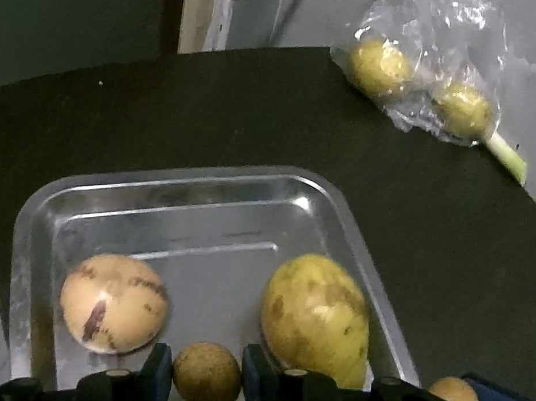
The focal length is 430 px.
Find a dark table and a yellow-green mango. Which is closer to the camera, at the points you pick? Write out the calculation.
Dark table: at (433, 257), depth ≈ 28.2 cm
Yellow-green mango: at (315, 314), depth ≈ 18.4 cm
Depths: 18.4 < 28.2
Closer: yellow-green mango
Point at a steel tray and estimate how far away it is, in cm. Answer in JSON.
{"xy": [180, 194], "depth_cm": 26.6}
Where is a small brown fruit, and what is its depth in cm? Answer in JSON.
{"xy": [206, 377], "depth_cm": 13.8}
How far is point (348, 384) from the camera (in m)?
0.187
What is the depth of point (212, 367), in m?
0.140
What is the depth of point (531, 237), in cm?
31.8
